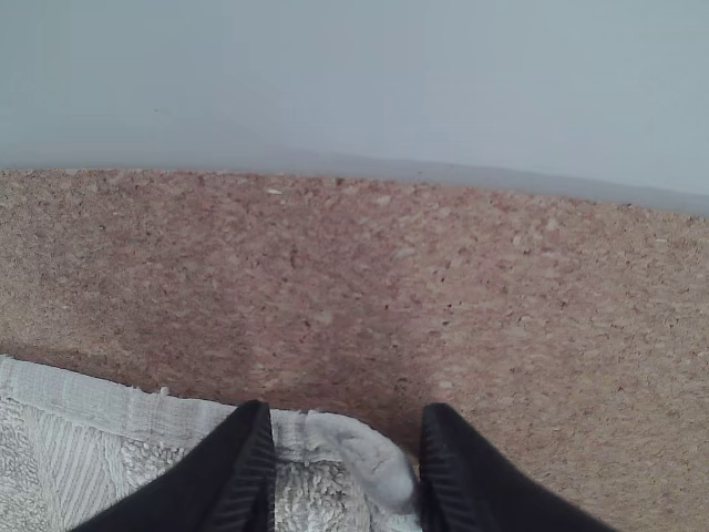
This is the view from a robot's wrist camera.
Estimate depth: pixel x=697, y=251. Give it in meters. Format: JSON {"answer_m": 0.091}
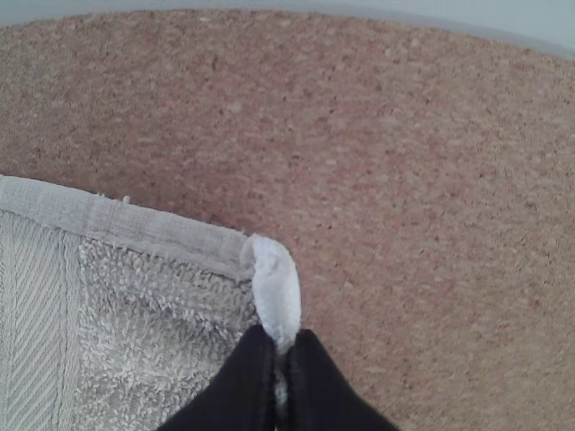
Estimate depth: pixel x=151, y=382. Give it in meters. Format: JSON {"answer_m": 0.104}
